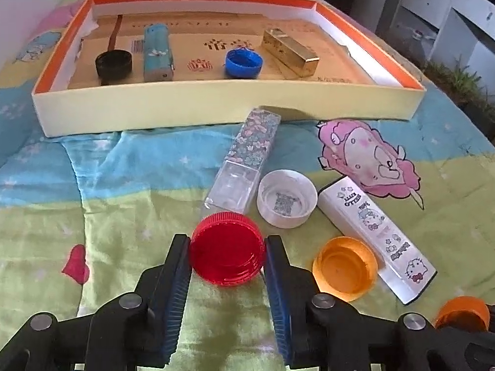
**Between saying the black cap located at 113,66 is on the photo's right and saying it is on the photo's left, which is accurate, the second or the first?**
the second

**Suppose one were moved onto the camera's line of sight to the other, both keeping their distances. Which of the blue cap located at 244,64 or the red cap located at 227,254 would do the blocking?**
the red cap

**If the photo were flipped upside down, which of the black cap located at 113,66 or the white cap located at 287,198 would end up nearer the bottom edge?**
the black cap

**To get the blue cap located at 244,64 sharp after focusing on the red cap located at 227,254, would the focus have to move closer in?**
no

